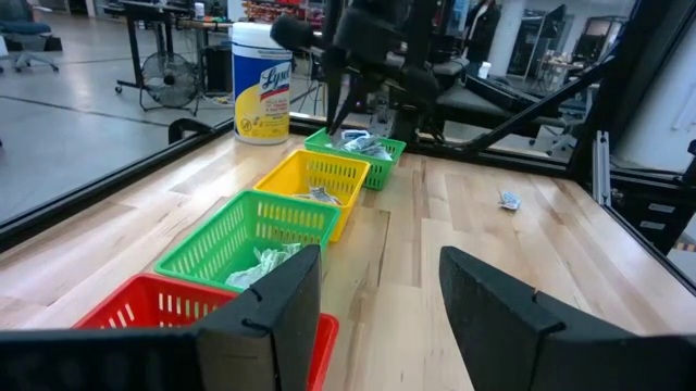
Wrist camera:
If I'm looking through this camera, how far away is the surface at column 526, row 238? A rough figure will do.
507 mm
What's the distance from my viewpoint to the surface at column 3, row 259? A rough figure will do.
353 mm
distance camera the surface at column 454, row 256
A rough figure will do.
97 mm
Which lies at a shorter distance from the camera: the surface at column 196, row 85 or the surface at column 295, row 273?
the surface at column 295, row 273
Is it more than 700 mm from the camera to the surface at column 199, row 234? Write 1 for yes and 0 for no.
0
